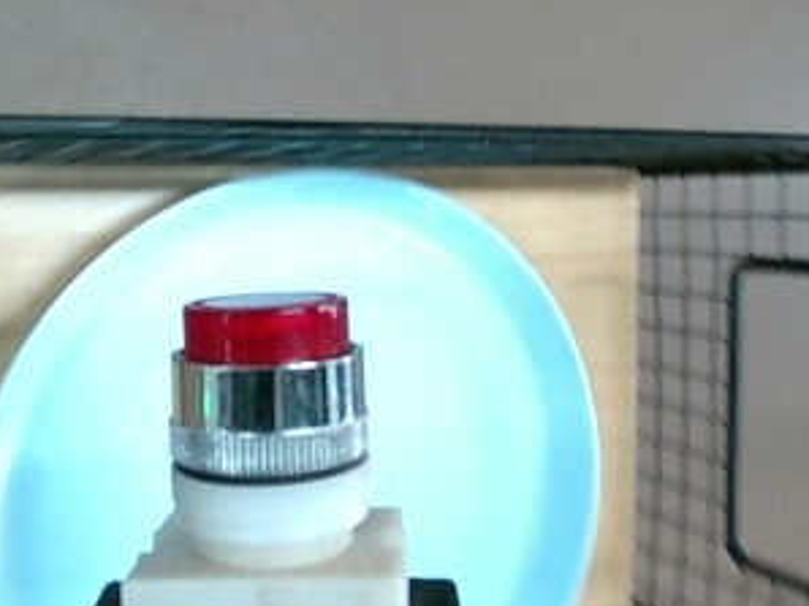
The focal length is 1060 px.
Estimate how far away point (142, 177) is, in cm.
32.5
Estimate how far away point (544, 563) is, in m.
0.339
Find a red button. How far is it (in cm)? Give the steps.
Position in the image: (237, 327)
Opposite edges: (185, 330), (348, 330)
Size in the image = 348 − 185 = 163 px
Physical size ≈ 2.3 cm
Depth = focal length × physical size / size in the image = 1060 × 2.3 / 163 = 15.0 cm
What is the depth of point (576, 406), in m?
0.337
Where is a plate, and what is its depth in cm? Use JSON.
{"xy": [479, 392], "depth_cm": 33.7}
